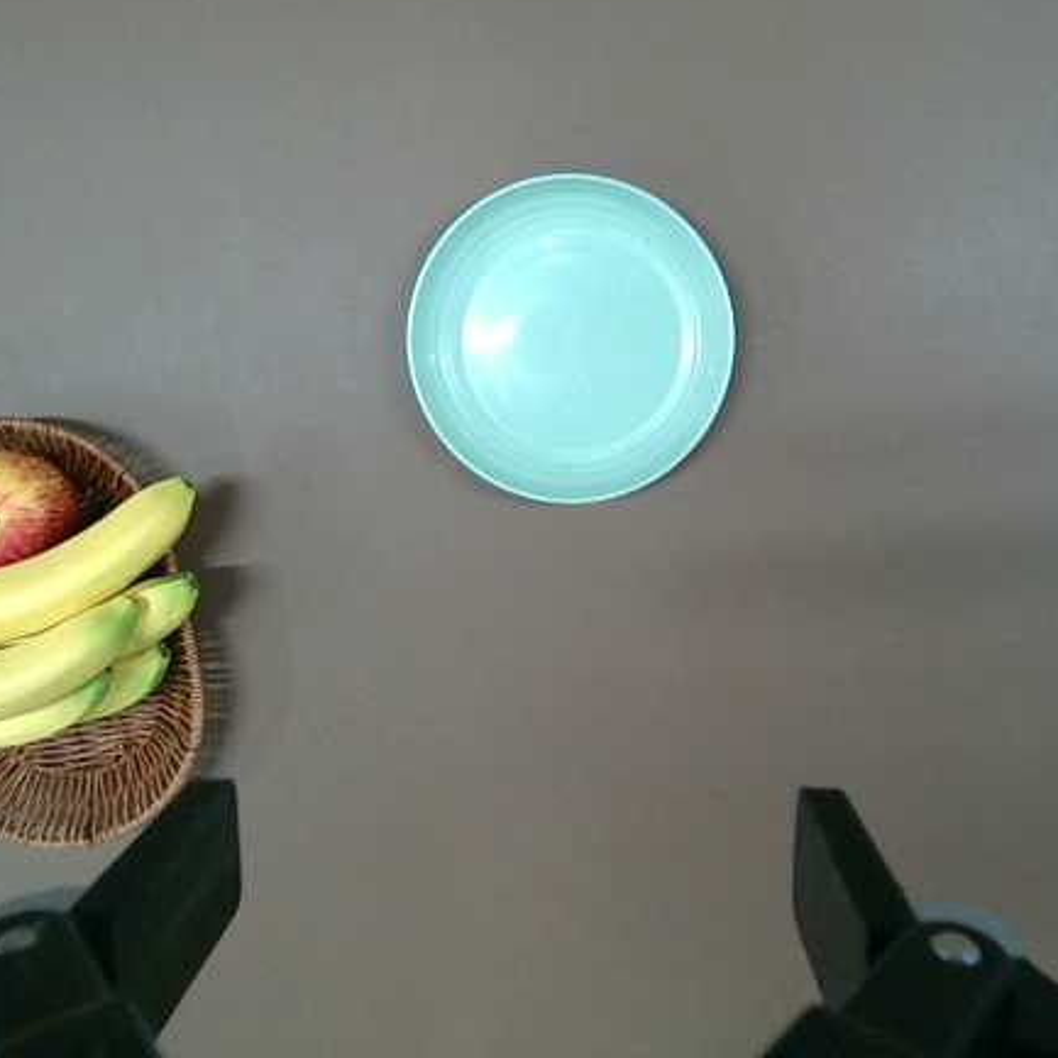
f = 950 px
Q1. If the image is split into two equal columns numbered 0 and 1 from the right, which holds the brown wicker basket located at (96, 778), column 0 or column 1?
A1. column 1

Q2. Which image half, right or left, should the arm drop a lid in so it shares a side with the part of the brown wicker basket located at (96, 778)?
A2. left

